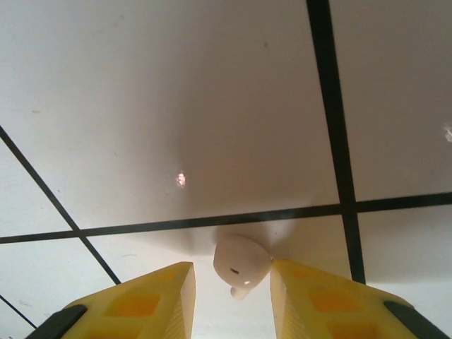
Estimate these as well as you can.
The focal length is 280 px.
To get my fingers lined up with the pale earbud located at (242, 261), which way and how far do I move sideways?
Right 3 mm

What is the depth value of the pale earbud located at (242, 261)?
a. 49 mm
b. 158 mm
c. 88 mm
c

